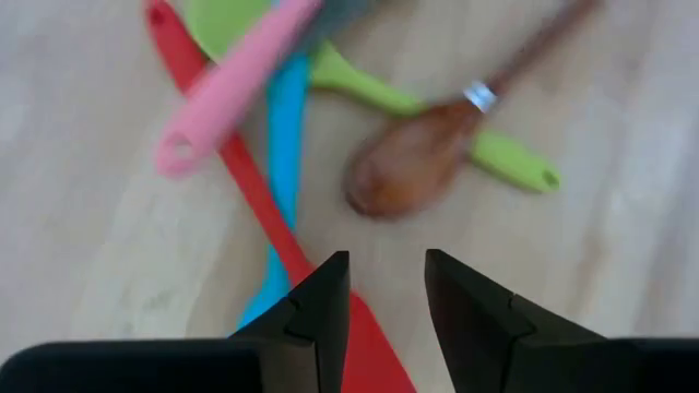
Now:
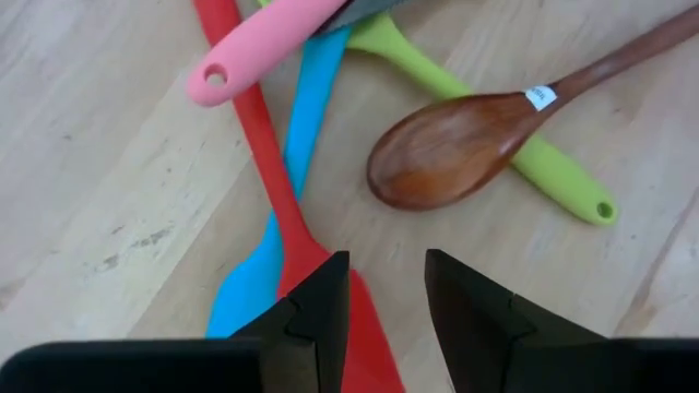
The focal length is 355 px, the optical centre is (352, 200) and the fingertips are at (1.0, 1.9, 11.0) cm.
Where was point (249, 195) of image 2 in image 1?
[244, 236]
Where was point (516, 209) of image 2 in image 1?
[478, 194]
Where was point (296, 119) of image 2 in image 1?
[274, 160]
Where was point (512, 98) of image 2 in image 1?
[456, 102]
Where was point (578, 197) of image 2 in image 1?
[526, 172]
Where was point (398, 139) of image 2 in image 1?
[365, 158]
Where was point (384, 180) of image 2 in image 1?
[363, 198]
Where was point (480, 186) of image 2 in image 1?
[443, 183]
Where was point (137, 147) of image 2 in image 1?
[125, 215]
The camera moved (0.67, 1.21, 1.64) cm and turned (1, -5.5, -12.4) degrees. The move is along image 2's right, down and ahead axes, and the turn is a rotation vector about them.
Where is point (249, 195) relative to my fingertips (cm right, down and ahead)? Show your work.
In image 1: (244, 236)
Lens distortion: small
With the camera's turn undone = (244, 236) rotated by (-1, 5.5, 12.4) degrees = (274, 221)
Shift in y = 221 - 195 = 26 px
Pixels from centre = 221 - 200 = 21 px
Depth = (focal length · move down - pixels from centre · move ahead) / shift = (355 · 1.21 - 21 · 1.64) / 26 = (429.55 - 34.44) / 26 = 395.11 / 26 = 15.2 cm
Right of the camera = (x - centre x) · depth / focal length = (249 - 352) · 15.2 / 355 = -4.4 cm
Down from the camera = (y - centre y) · depth / focal length = (195 - 200) · 15.2 / 355 = -0.2 cm
Offset = (right, down, depth) - fingertips = (-4.4, -0.2, 15.2) - (1.0, 1.9, 11.0) = (-5.4, -2.1, 4.2) cm
Would the fingertips close on that exact spot? no
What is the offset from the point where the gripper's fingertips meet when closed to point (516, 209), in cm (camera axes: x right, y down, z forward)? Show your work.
In image 1: (478, 194)
Lens distortion: small
With the camera's turn undone = (478, 194) rotated by (-1, 5.5, 12.4) degrees = (515, 232)
Shift in y = 232 - 209 = 23 px
Pixels from centre = 232 - 200 = 32 px
Depth = (focal length · move down - pixels from centre · move ahead) / shift = (355 · 1.21 - 32 · 1.64) / 23 = (429.55 - 52.48) / 23 = 377.07 / 23 = 16.4 cm
Right of the camera = (x - centre x) · depth / focal length = (516 - 352) · 16.4 / 355 = 7.6 cm
Down from the camera = (y - centre y) · depth / focal length = (209 - 200) · 16.4 / 355 = 0.4 cm
Offset = (right, down, depth) - fingertips = (7.6, 0.4, 16.4) - (1.0, 1.9, 11.0) = (6.6, -1.5, 5.4) cm
Would the fingertips close on that exact spot? no
